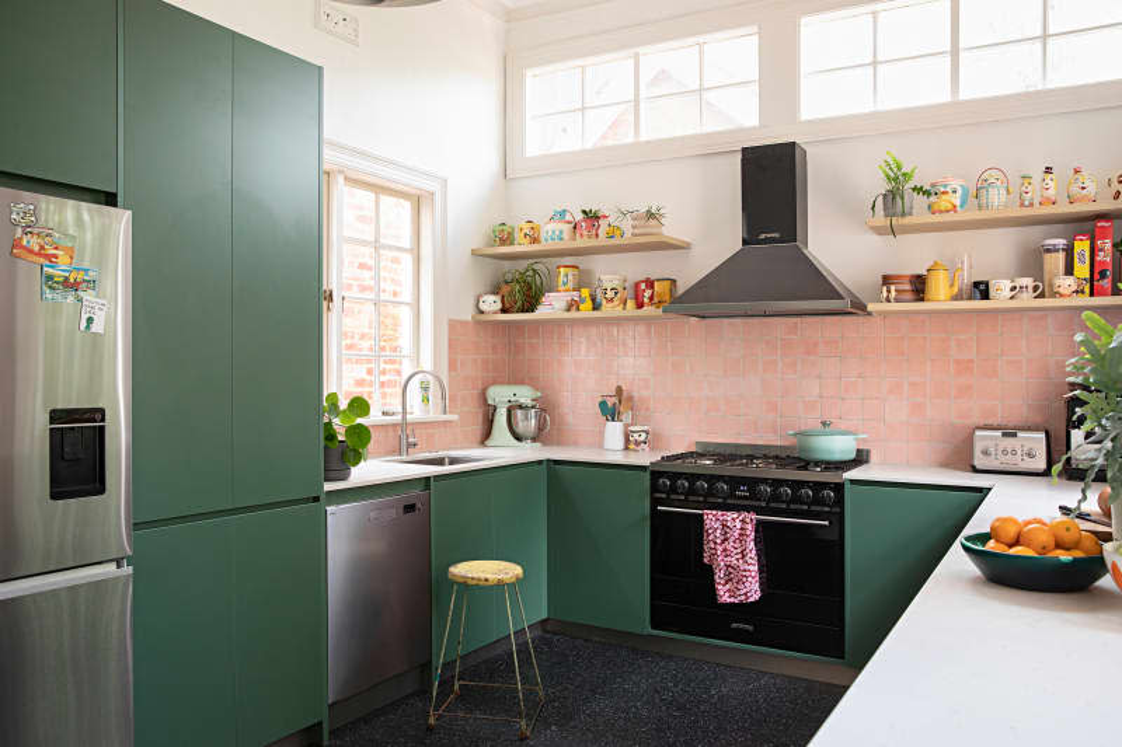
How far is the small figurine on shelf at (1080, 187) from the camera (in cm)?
352.5
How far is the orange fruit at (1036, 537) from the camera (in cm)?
179.5
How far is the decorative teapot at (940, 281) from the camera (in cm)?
373.4
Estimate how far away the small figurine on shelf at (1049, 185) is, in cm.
356.8
